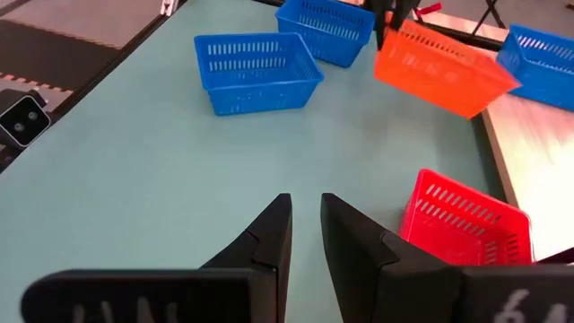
Q1. the orange basket how wide
A1. 3.0 inches.

Q2. How far does the orange basket lie from the point of view of this shot?
A2. 12.3 inches.

